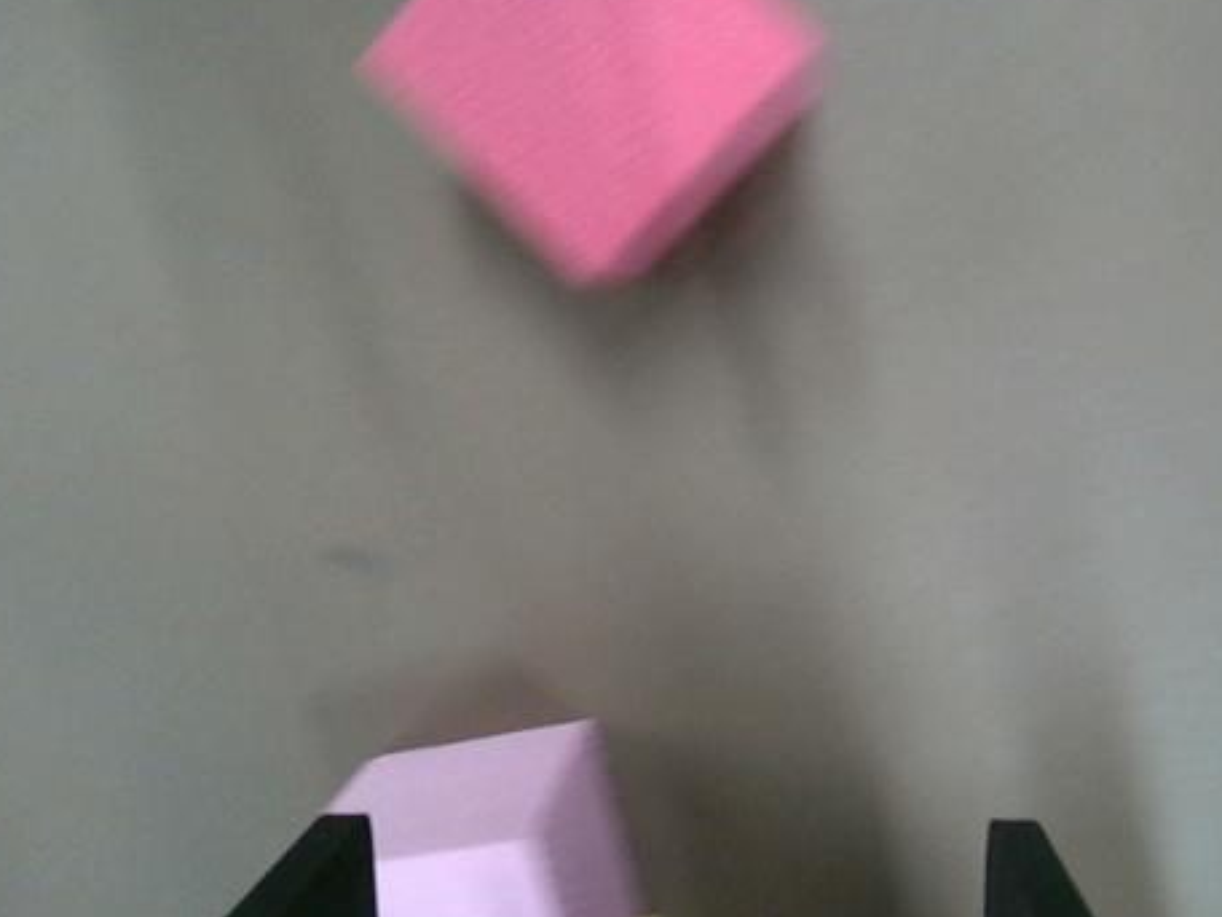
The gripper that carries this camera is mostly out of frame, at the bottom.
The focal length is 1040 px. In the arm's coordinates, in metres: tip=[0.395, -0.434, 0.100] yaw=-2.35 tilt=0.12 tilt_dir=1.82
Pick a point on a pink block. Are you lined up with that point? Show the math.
Pink block: pixel (596, 57)
Spot straight below the gripper: (732, 642)
Offset right in the image ≈ -0.018 m
Offset up in the image ≈ 0.133 m
Image right, in the arm's axes = (cos(yaw), sin(yaw)) = (cos(-2.35), sin(-2.35)) = (-0.703, -0.711)
Image up, in the arm's axes = (-sin(yaw), cos(yaw)) = (0.711, -0.703)
Move = offset right × image right + offset up × image up = -0.018 × (-0.703, -0.711) + 0.133 × (0.711, -0.703) = (0.107, -0.081) m
New position = tip + move = (0.395, -0.434) + (0.107, -0.081) = (0.502, -0.515) m
Distance to move = √(0.107² + (-0.081)²) = 0.134 m
Lined up (within 0.02 m)? 0.134 ≥ 0.02, so no
